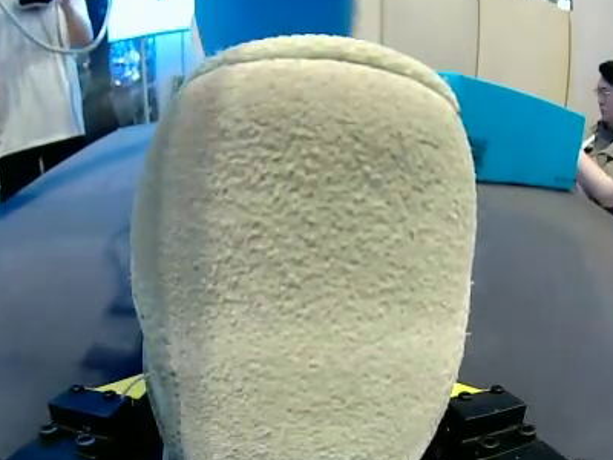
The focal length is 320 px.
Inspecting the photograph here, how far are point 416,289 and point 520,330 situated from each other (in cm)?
15.5

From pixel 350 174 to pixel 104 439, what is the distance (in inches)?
3.17

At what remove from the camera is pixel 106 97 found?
67.66 inches

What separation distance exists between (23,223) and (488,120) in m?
0.58

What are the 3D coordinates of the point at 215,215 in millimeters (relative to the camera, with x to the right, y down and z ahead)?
(-15, -3, 52)

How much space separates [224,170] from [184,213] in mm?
10

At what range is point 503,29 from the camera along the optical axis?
5.916ft

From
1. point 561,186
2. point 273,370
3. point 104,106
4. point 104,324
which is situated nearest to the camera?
point 273,370

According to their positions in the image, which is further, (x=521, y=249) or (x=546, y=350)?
(x=521, y=249)

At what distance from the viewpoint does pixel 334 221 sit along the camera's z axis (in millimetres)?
52

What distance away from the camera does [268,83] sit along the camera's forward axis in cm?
5.0

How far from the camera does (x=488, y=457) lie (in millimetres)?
52

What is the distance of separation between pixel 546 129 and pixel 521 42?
2346 mm

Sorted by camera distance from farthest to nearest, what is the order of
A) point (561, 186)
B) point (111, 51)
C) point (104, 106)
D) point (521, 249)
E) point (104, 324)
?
1. point (104, 106)
2. point (111, 51)
3. point (561, 186)
4. point (521, 249)
5. point (104, 324)

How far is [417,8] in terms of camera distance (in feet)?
5.98

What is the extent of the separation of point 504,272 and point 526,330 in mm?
64

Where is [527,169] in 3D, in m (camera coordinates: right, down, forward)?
(0.338, -0.099, 0.404)

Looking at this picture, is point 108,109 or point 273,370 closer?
point 273,370

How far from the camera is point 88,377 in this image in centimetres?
11.7

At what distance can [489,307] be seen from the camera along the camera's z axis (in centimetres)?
17.6

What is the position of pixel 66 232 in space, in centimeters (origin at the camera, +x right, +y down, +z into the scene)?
(-22.7, -0.3, 24.6)

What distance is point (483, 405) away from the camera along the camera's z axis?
6.7 cm

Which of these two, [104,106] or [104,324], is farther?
[104,106]
